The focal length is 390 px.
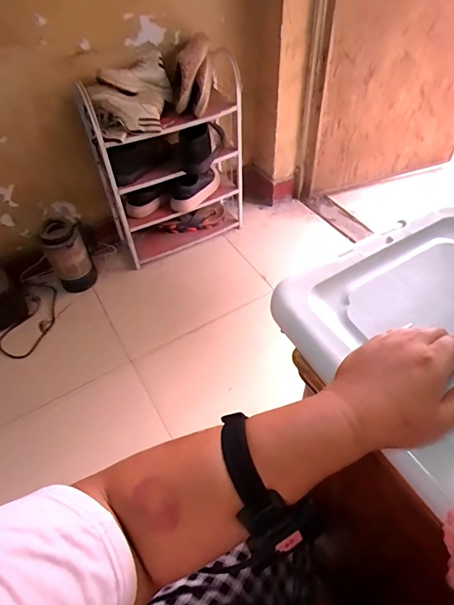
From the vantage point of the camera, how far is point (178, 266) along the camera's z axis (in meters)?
1.621

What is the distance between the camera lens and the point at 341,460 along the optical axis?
1.008ft

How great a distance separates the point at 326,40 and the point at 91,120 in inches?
34.22

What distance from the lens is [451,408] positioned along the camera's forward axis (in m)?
0.325

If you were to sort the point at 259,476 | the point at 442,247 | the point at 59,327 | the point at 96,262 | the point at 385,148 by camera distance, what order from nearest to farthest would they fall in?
1. the point at 259,476
2. the point at 442,247
3. the point at 59,327
4. the point at 96,262
5. the point at 385,148

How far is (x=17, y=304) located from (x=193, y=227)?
71.1 cm

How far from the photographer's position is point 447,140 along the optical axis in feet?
5.954

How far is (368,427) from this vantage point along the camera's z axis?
0.996 feet

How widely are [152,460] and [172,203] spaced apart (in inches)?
49.32

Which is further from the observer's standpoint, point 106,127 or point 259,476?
point 106,127

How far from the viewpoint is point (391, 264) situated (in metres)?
0.474

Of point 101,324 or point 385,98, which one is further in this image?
point 385,98

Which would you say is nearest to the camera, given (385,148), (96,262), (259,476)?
(259,476)

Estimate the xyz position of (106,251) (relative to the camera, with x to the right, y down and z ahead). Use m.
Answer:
(-0.480, -0.201, 1.567)

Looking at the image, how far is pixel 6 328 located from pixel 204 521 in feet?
4.186

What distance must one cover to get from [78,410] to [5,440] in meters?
0.208

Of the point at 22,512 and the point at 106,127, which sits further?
the point at 106,127

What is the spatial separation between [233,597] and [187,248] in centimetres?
128.6

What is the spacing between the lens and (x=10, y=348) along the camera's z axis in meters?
1.314

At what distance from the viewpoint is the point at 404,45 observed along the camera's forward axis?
147.9 centimetres

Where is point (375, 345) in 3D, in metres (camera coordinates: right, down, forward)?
(0.133, 0.038, 0.353)

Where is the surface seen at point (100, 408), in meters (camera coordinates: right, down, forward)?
(-0.400, 0.335, 1.245)

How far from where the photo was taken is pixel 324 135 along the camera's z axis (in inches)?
63.42
